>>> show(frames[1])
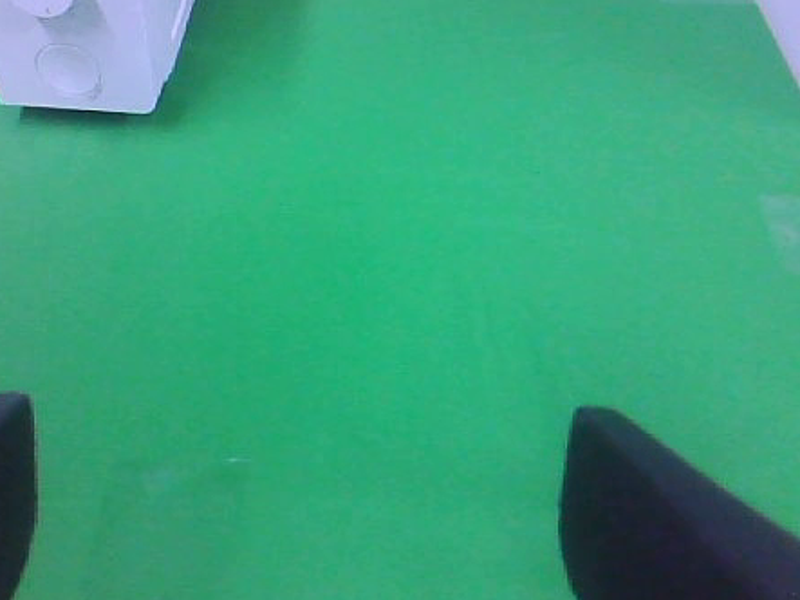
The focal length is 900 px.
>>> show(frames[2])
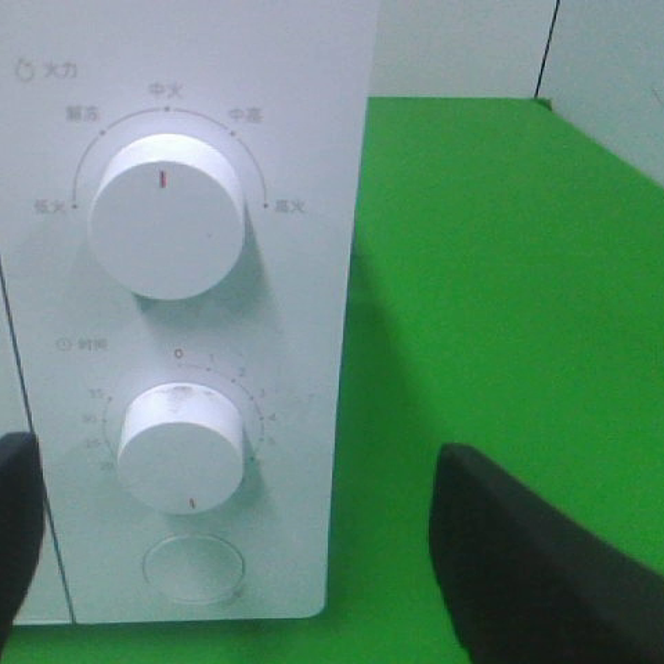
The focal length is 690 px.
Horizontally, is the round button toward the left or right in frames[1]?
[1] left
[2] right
1
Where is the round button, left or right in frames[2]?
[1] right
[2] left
2
